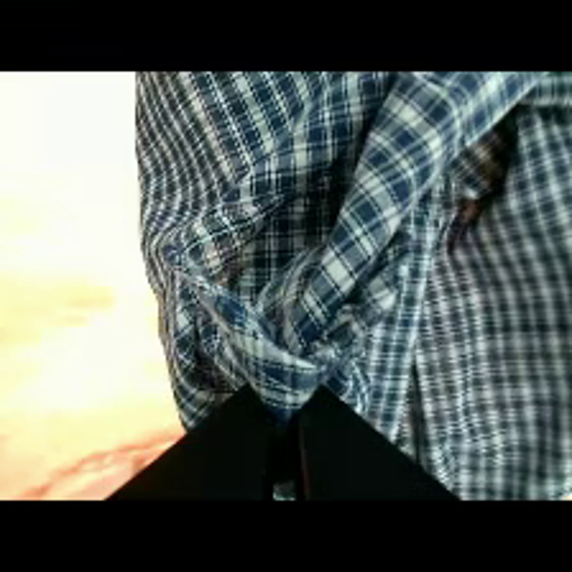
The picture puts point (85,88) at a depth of 319 mm.
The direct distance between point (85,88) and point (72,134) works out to 25 mm.
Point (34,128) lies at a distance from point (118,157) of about 45 mm.
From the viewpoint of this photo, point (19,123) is 316 mm away.
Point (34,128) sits 318 mm from the camera.
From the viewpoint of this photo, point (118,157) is 324 mm away.
